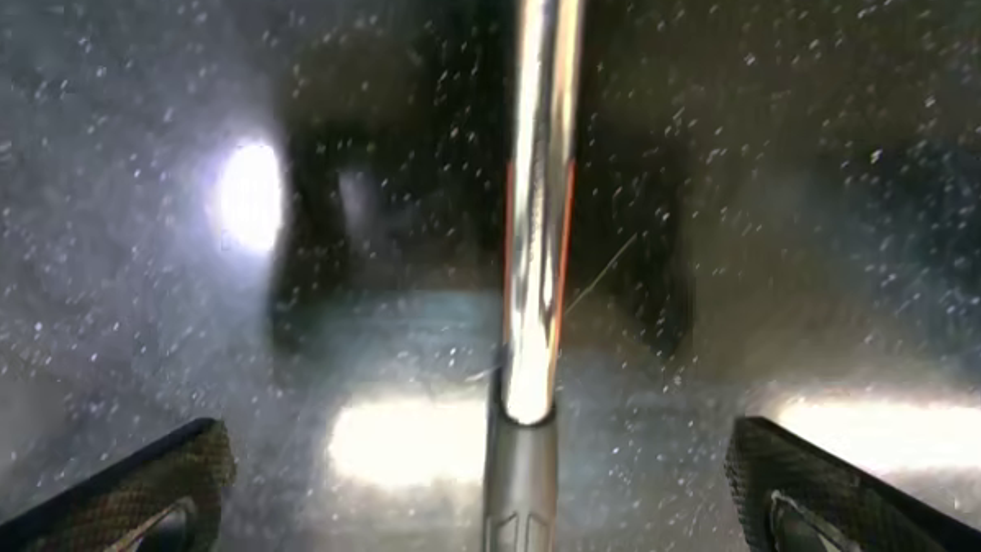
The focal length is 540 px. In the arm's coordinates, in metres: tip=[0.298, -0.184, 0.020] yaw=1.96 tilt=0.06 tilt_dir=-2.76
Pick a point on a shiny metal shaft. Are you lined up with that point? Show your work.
Shiny metal shaft: at (534, 192)
Spot straight below the gripper: (482, 383)
Error right in the picture ≈ 0.007 m
Error up in the picture ≈ 0.045 m
Picture right, in the arm's axes = (cos(yaw), sin(yaw)) = (cos(1.96), sin(1.96)) = (-0.379, 0.925)
Picture up, in the arm's axes = (-sin(yaw), cos(yaw)) = (-0.925, -0.379)
Move = error right × picture right + error up × picture up = 0.007 × (-0.379, 0.925) + 0.045 × (-0.925, -0.379) = (-0.044, -0.011) m
New position = tip + move = (0.298, -0.184) + (-0.044, -0.011) = (0.254, -0.195) m
Distance to move = √((-0.044)² + (-0.011)²) = 0.045 m
Lined up (within 0.02 m)? 0.045 ≥ 0.02, so no
